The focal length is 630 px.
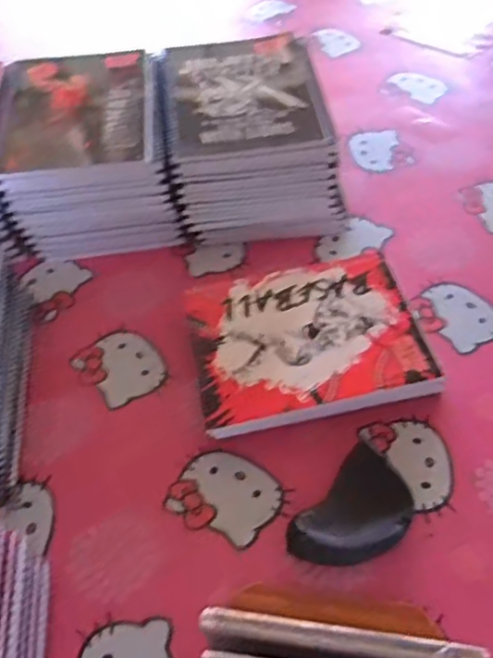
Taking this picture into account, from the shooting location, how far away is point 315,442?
1.733 feet

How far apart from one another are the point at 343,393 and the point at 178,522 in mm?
165

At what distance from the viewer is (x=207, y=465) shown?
51.9 cm

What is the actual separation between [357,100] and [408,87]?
0.079 meters

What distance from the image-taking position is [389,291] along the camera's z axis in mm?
577

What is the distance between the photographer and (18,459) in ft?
1.726

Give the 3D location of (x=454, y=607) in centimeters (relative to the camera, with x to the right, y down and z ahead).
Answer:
(14.7, 19.6, 44.5)

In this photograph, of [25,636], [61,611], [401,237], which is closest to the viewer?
[25,636]

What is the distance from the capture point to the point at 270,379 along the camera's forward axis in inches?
20.67

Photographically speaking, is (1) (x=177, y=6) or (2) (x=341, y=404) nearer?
(2) (x=341, y=404)

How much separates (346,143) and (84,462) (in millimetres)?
478

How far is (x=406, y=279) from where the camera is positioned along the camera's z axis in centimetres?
63.5

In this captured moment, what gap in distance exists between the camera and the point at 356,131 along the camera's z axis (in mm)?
778

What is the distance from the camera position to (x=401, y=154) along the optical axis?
74.0cm

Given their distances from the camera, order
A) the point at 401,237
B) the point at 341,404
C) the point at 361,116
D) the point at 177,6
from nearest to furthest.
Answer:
the point at 341,404 < the point at 401,237 < the point at 361,116 < the point at 177,6

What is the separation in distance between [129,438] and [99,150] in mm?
267

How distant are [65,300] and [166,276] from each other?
10.5 cm

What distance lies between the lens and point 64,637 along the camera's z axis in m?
0.445

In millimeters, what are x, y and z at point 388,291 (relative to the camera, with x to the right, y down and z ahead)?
(130, -35, 578)

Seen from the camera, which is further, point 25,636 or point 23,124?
point 23,124

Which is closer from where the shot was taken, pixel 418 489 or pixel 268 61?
pixel 418 489

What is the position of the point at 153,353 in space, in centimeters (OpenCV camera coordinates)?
(-8.7, 2.3, 58.6)

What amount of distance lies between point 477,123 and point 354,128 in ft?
0.502
